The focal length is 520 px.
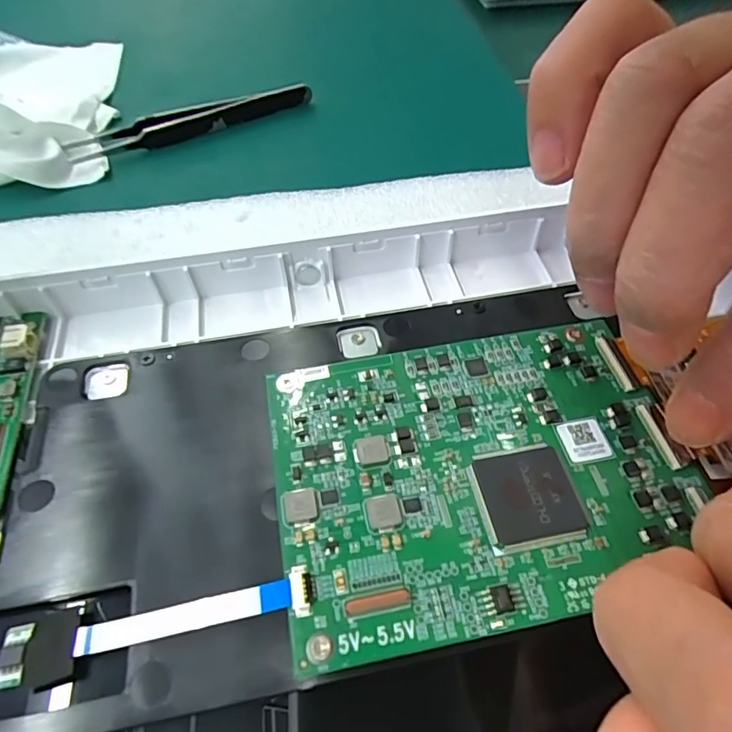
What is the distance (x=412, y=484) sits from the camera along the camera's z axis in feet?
0.384

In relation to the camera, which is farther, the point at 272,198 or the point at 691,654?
the point at 272,198

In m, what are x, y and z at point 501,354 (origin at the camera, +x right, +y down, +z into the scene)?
(0.036, -0.003, 0.138)

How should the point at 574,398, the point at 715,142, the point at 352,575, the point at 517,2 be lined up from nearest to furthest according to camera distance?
the point at 715,142 → the point at 352,575 → the point at 574,398 → the point at 517,2

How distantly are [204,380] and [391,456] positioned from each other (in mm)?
56

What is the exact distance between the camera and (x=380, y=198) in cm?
20.3

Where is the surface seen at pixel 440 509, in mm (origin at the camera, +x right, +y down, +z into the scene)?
(16, 31, 113)

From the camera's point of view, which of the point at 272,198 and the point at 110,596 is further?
the point at 272,198

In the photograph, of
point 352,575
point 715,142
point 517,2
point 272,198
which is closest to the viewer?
point 715,142

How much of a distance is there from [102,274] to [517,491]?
0.424 feet

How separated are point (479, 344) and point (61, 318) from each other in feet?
0.412

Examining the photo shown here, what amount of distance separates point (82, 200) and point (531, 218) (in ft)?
0.618

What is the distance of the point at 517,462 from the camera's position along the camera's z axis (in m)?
0.119

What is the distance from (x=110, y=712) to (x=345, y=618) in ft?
0.151

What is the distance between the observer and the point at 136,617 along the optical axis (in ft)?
0.343

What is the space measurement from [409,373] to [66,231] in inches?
5.64

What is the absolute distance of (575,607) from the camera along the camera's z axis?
10.2cm

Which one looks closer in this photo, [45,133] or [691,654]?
[691,654]

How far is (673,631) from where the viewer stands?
0.065 m

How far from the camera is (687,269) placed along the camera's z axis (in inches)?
3.60

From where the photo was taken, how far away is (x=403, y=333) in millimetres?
149

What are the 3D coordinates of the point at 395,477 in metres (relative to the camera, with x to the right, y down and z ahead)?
(0.007, 0.025, 0.118)

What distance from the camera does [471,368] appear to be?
0.445 ft
